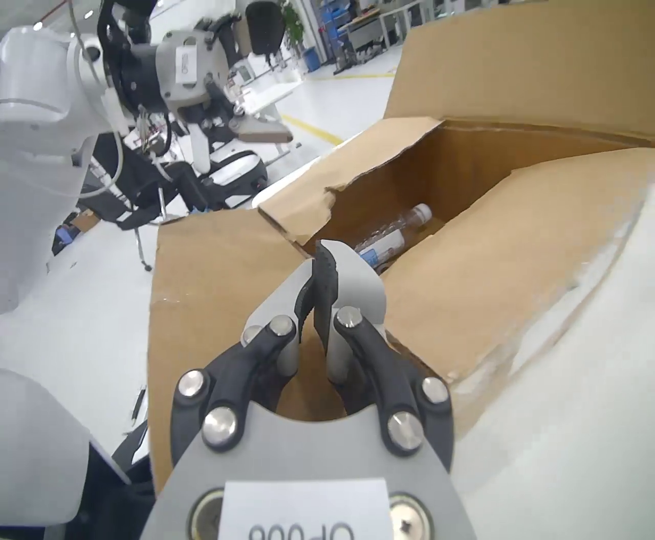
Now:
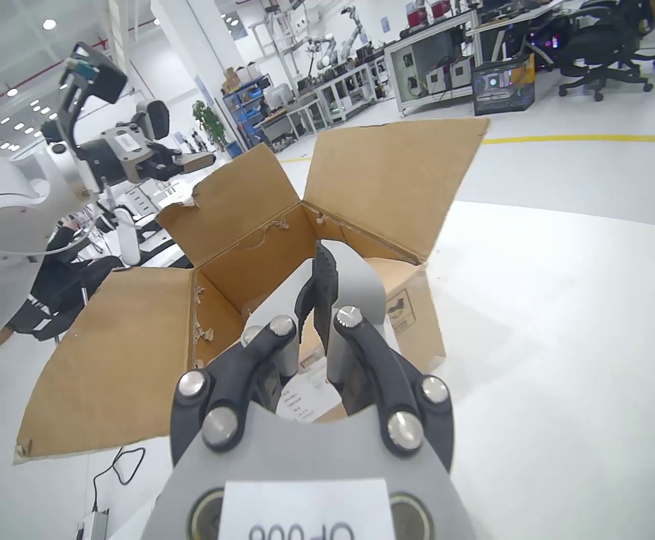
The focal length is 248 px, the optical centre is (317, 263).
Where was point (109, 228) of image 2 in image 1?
[184, 132]
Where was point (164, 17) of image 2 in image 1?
out of view
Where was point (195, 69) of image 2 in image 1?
out of view
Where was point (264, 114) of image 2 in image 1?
[352, 14]
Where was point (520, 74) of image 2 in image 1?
out of view
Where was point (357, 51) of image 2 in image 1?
out of view
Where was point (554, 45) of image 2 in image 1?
out of view
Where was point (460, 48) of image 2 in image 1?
out of view
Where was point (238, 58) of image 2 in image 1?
out of view
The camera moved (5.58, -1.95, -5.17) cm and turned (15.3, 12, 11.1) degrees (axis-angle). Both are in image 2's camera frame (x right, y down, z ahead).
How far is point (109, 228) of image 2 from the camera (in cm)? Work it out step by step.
In image 1: (184, 132)
Lens distortion: small
Corrected for the turn = (184, 132) rotated by (-15.3, -12, -11.1) degrees = (105, 228)
Parallax in x = 105 − 109 = -4 px, too small to triangulate
Estimated depth ≈ 198.5 cm
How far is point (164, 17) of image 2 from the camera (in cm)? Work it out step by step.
In image 1: out of view, so can't triangulate
Estimated depth ≈ 500.1 cm
